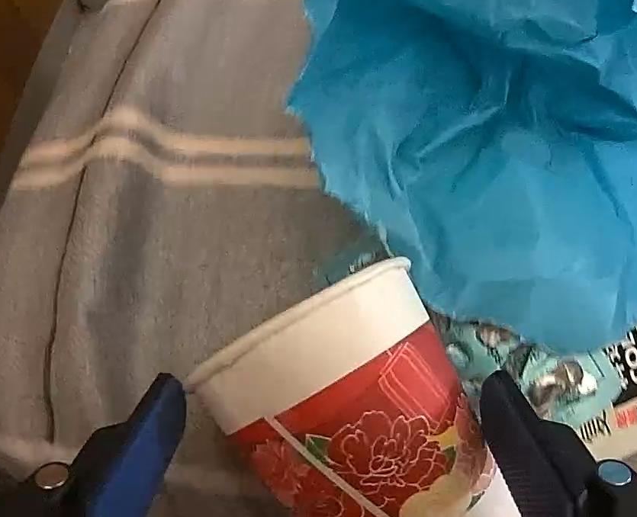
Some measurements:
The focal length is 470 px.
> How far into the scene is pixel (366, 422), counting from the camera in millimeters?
92 mm
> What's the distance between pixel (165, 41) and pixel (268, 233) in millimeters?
119 mm
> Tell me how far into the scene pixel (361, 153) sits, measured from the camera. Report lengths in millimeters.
127 mm
